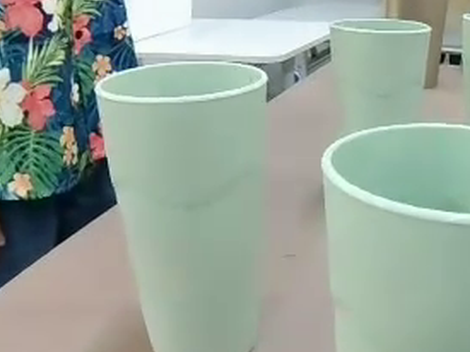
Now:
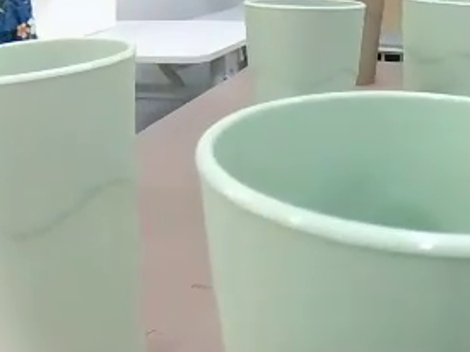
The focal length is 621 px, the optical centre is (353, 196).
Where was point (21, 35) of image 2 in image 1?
[117, 36]
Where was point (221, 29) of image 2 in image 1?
[290, 30]
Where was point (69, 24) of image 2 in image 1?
[148, 21]
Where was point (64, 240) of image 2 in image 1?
[211, 213]
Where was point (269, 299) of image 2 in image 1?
[388, 231]
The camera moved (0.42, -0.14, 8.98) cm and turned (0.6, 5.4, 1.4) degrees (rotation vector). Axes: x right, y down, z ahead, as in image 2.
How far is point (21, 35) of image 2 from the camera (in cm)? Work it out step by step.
Same point in image 1: (117, 36)
Lens distortion: too large to triangulate
Estimated depth ≈ 68.9 cm
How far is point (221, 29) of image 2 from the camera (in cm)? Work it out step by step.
Same point in image 1: (290, 30)
Lens distortion: too large to triangulate
Estimated depth ≈ 156.1 cm
